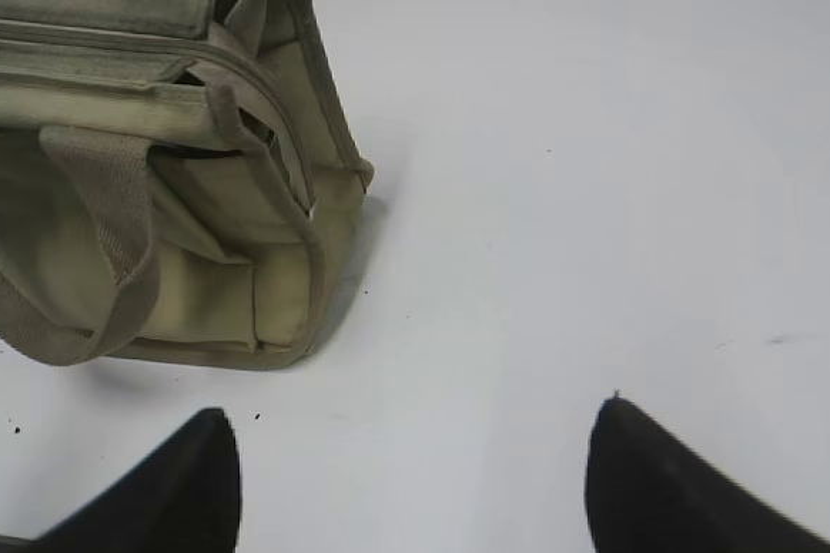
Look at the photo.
finger-to-bag located at column 161, row 185 gap: 9.0 inches
